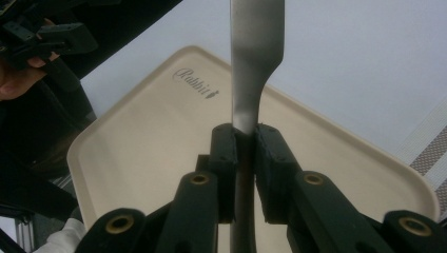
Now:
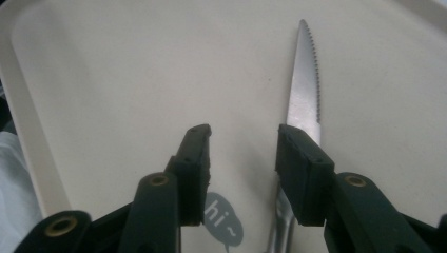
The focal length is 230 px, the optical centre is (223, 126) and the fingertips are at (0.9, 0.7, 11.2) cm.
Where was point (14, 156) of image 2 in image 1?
[76, 235]
